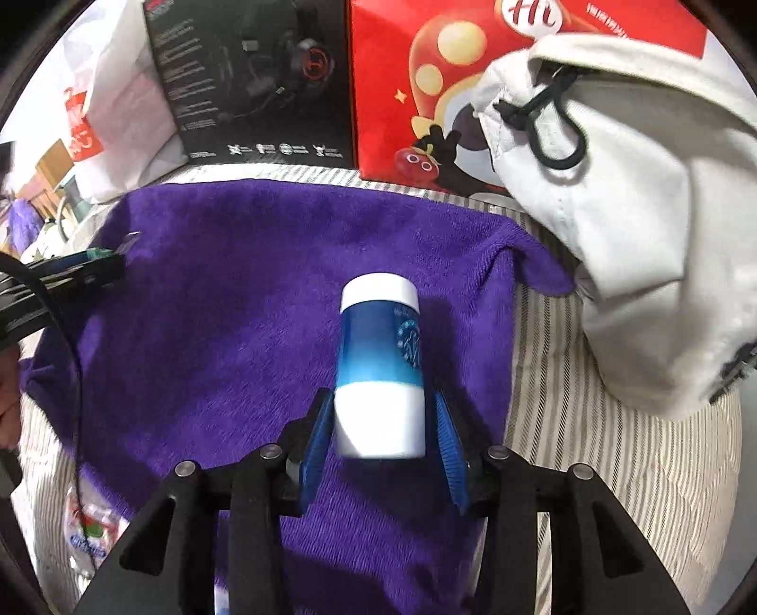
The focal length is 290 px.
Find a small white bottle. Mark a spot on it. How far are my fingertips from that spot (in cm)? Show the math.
Where the fingertips would meet: pixel (387, 401), depth ≈ 12.9 cm
Small white bottle: pixel (379, 406), depth ≈ 9.8 cm
Ahead = object depth - fingertip depth = 9.8 - 12.9 = -3.1 cm
Right of the fingertips ≈ -0.3 cm
Down from the fingertips ≈ -0.7 cm
Total distance = √(ahead² + right² + down²) = √((-3.1)² + (-0.3)² + (-0.7)²) = 3.2 cm
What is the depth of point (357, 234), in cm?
16.5
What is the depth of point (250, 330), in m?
0.149
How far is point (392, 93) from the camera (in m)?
0.143
